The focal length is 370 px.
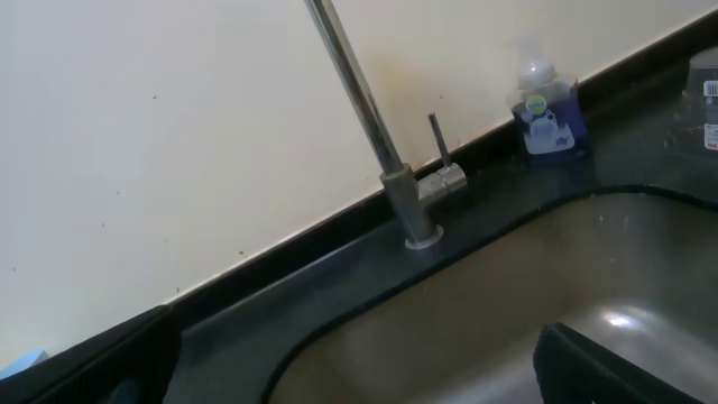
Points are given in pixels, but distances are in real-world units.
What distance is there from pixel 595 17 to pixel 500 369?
0.351m

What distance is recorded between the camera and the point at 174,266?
1.266ft

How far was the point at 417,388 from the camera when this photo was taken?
30.0 centimetres

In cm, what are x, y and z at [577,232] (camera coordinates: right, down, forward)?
(18.1, 2.2, 30.3)

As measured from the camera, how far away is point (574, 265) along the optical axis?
0.303 metres

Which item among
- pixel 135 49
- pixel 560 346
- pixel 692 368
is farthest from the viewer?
pixel 135 49

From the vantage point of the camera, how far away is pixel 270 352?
12.02 inches

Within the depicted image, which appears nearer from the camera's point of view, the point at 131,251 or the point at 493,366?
the point at 493,366

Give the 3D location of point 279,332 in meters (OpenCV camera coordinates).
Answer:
(-0.070, 0.111, 0.320)

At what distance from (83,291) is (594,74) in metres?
0.581

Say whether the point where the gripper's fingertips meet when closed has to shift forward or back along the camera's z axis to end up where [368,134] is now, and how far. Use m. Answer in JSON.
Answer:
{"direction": "forward", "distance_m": 0.214}

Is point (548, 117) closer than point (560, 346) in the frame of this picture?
No

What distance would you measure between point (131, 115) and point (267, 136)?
0.124 m

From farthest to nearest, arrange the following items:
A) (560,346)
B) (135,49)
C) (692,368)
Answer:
(135,49)
(692,368)
(560,346)

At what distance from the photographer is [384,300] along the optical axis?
29.9cm

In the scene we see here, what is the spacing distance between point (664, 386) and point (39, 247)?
0.478 m

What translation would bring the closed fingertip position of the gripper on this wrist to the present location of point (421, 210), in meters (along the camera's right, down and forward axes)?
(0.054, -0.025, 0.225)

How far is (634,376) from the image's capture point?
0.221 feet

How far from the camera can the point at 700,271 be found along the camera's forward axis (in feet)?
0.808

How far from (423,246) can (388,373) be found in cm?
11.0

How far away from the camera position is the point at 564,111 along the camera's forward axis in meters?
0.322

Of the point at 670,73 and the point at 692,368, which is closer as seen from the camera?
the point at 692,368

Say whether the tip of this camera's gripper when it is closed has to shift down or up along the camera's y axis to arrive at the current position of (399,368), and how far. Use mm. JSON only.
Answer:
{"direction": "down", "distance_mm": 106}

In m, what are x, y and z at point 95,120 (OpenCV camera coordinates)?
(-0.243, -0.079, 0.334)

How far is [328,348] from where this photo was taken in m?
0.304

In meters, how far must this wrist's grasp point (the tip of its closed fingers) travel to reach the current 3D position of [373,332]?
0.220

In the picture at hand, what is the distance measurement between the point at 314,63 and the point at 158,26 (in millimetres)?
138
